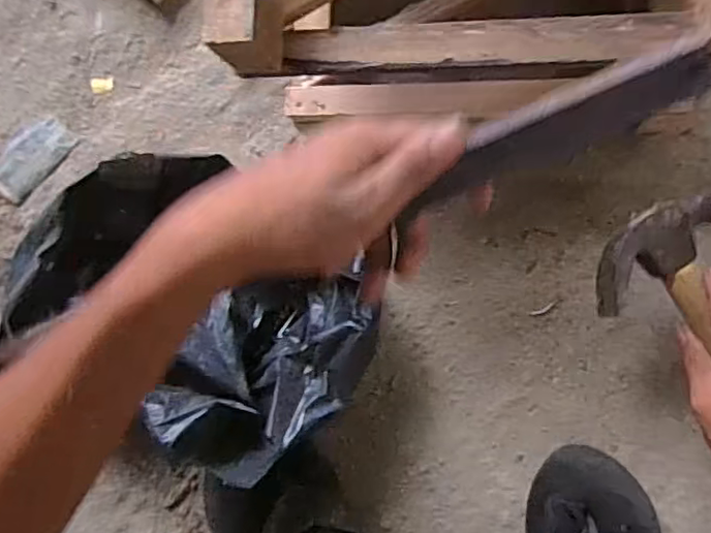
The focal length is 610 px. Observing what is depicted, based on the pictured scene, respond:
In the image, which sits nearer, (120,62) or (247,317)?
(247,317)

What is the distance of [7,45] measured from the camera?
2.107 ft

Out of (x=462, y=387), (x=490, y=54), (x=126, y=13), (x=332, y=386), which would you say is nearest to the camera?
(x=490, y=54)

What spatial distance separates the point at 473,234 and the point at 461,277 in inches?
1.57

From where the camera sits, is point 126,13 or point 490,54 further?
point 126,13

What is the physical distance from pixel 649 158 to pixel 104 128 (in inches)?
20.28

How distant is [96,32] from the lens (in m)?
0.631

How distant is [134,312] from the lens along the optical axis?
10.65 inches

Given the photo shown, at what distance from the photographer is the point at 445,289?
551 millimetres

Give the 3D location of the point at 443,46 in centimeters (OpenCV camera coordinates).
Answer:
(5.8, -14.1, 38.9)

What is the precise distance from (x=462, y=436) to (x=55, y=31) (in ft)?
1.851

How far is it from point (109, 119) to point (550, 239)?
0.440m

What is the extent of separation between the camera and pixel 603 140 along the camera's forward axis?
20.74 inches

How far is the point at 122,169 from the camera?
0.502 meters

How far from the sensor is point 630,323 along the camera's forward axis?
1.718ft

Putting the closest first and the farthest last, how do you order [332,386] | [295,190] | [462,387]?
[295,190]
[332,386]
[462,387]

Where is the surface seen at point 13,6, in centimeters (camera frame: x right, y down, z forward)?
(-34.5, -26.5, 64.5)

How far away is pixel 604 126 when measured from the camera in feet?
1.719

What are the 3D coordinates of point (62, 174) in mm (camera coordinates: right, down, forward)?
(-281, -90, 613)

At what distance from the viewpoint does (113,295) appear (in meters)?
0.271

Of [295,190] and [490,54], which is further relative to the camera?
[490,54]

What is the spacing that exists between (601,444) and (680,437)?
0.219 ft

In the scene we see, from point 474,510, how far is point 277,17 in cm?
43.2
